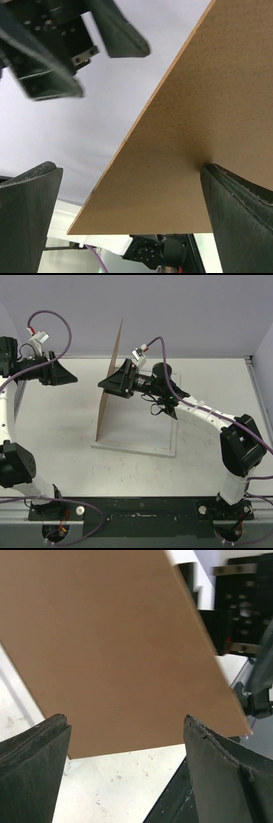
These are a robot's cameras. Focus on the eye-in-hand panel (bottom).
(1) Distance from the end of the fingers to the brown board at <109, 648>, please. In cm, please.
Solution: around 13.9 cm
